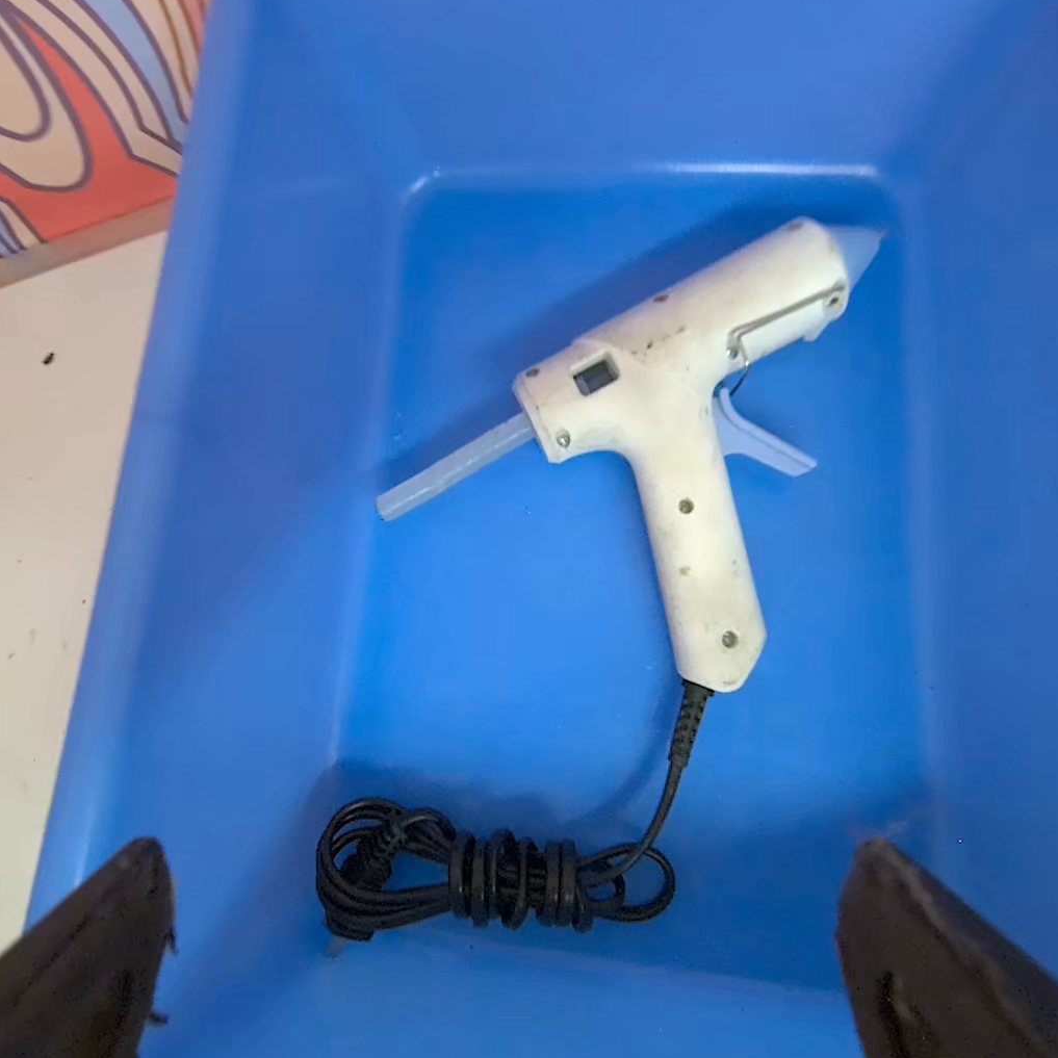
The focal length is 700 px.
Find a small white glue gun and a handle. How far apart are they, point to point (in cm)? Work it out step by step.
Small white glue gun: at (619, 393), depth ≈ 28.3 cm
Handle: at (675, 458), depth ≈ 28.1 cm
Offset across the image ≈ 3.3 cm
Depth offset = 28.3 - 28.1 = 0.2 cm
Total distance = √(offset across the image² + depth offset²) = √(3.3² + 0.2²) = 3.3 cm
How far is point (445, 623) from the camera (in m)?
0.30
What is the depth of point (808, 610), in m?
0.29
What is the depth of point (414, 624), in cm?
30.4
